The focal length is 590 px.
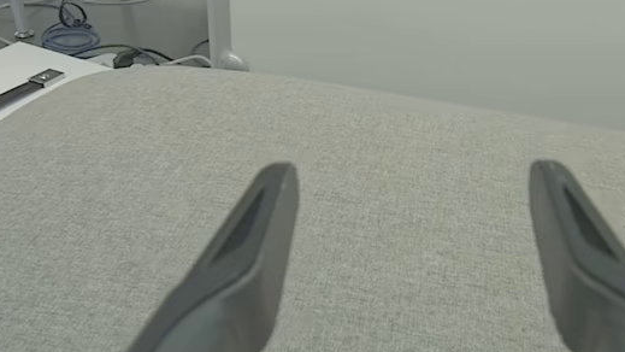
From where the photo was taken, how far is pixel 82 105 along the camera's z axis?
44.0cm

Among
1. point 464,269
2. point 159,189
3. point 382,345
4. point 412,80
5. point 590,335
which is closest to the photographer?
point 590,335

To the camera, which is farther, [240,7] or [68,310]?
[240,7]

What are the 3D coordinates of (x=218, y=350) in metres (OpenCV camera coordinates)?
(-0.011, 0.021, 0.076)

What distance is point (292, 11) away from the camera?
0.70 m

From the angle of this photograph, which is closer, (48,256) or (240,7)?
(48,256)

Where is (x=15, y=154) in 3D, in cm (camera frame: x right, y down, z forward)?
(-18.3, -1.4, 38.7)

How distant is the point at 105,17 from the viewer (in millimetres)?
1453

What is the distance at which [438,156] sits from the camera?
0.38 meters

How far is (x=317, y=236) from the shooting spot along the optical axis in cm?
31.2

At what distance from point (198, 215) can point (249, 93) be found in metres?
0.15

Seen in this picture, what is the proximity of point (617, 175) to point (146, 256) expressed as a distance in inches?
11.40

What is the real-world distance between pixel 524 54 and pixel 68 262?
20.52 inches

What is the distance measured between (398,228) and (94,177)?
178mm

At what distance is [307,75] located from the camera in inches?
29.24

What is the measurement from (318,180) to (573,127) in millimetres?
211

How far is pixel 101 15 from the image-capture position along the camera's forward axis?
1.47 m

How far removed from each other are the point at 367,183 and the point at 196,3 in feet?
4.42

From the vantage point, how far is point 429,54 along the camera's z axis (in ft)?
2.22

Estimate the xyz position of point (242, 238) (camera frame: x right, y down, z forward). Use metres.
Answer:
(-0.010, 0.009, 0.089)

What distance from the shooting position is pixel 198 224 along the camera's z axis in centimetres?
32.0

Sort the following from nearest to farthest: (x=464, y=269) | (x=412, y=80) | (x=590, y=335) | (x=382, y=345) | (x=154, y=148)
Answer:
1. (x=590, y=335)
2. (x=382, y=345)
3. (x=464, y=269)
4. (x=154, y=148)
5. (x=412, y=80)

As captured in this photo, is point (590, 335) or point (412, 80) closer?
point (590, 335)
